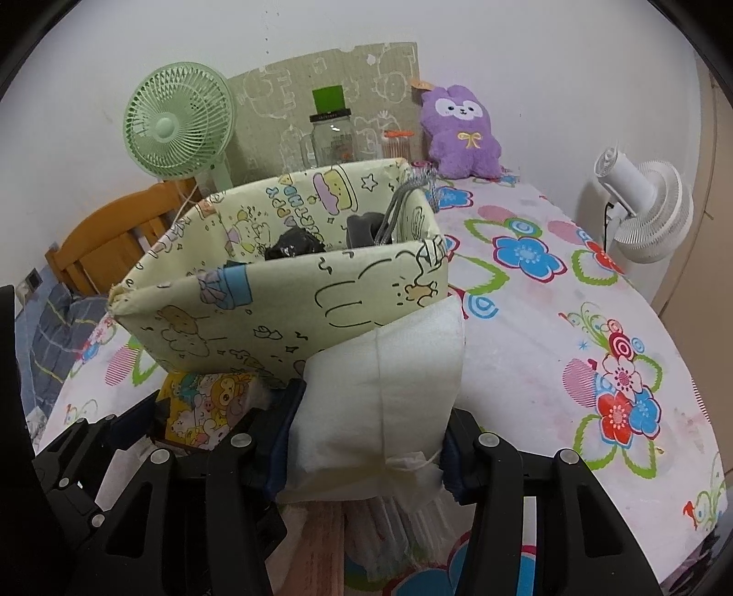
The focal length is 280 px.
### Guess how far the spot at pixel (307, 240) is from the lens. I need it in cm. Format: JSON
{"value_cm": 21.9}

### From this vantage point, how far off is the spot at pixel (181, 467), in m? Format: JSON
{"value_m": 0.062}

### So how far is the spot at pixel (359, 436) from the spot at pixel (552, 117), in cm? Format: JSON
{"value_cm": 75.8}

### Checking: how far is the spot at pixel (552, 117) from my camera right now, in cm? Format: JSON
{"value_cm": 43.2}

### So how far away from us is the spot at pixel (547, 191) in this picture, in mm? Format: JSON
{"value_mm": 568}

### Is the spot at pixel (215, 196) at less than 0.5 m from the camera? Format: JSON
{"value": true}

